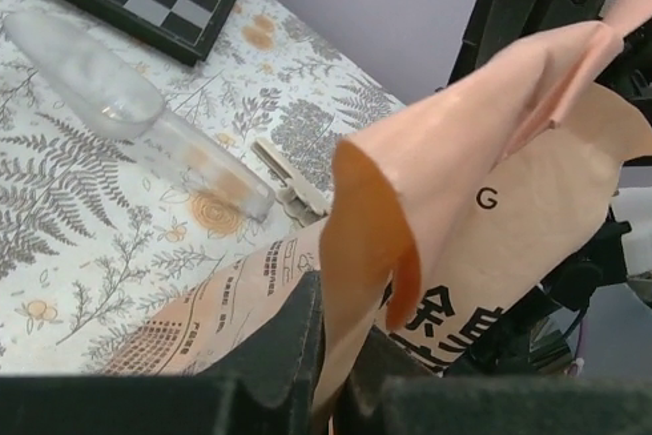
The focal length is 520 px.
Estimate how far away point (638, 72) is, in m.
0.35
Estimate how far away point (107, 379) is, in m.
0.03
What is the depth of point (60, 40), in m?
0.44
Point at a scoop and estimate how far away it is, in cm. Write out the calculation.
Pixel: (116, 101)
Edge pixels: (12, 14), (251, 217)
Size in the image = sqrt((251 - 12)^2 + (217 - 14)^2) = 314 px
Actual size: about 25.8 cm
Distance = focal length * actual size / size in the image = 520 * 25.8 / 314 = 42.7 cm
